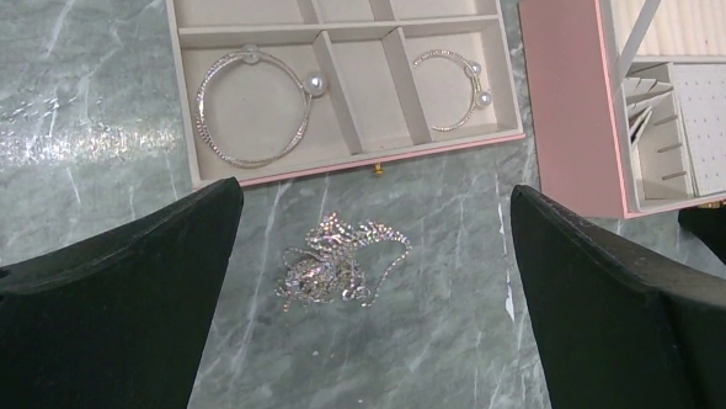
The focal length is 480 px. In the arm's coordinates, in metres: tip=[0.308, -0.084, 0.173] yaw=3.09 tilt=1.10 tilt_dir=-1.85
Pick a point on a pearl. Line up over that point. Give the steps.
Pearl: pixel (315, 84)
Spot straight below the gripper: (274, 204)
Error right in the image ≈ 0.017 m
Error up in the image ≈ 0.073 m
Image right, in the arm's axes = (cos(yaw), sin(yaw)) = (cos(3.09), sin(3.09)) = (-0.999, 0.052)
Image up, in the arm's axes = (-sin(yaw), cos(yaw)) = (-0.052, -0.999)
Move = error right * image right + error up * image up = 0.017 * (-0.999, 0.052) + 0.073 * (-0.052, -0.999) = (-0.021, -0.072) m
New position = tip + move = (0.308, -0.084) + (-0.021, -0.072) = (0.287, -0.156) m
Length of the move = sqrt((-0.021)^2 + (-0.072)^2) = 0.075 m
Lined up before the move (within 0.02 m)? 0.075 >= 0.02, so no
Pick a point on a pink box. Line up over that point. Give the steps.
Pink box: pixel (575, 27)
Spot straight below the gripper: (274, 204)
Error right in the image ≈ 0.188 m
Error up in the image ≈ 0.125 m
Image right, in the arm's axes = (cos(yaw), sin(yaw)) = (cos(3.09), sin(3.09)) = (-0.999, 0.052)
Image up, in the arm's axes = (-sin(yaw), cos(yaw)) = (-0.052, -0.999)
Move = error right * image right + error up * image up = 0.188 * (-0.999, 0.052) + 0.125 * (-0.052, -0.999) = (-0.194, -0.115) m
New position = tip + move = (0.308, -0.084) + (-0.194, -0.115) = (0.114, -0.199) m
Length of the move = sqrt((-0.194)^2 + (-0.115)^2) = 0.226 m
Lined up before the move (within 0.02 m)? 0.226 >= 0.02, so no
